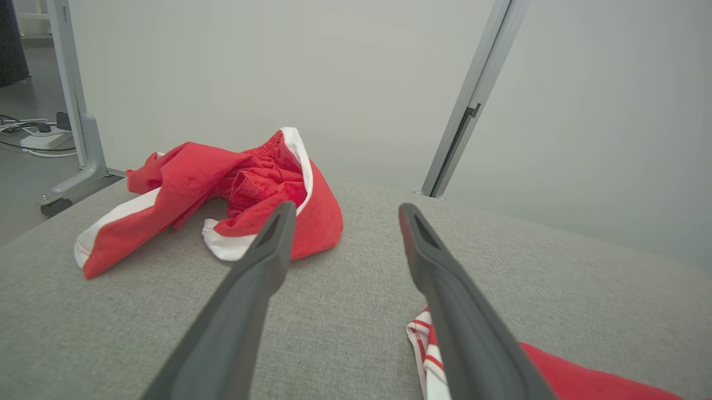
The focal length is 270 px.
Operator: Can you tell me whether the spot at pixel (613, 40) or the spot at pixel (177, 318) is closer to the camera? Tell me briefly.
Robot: The spot at pixel (177, 318).
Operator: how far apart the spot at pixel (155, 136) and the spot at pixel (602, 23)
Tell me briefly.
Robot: Straight line: 116.3 cm.
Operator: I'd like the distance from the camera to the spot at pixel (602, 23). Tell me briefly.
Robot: Maybe 55.3 cm.
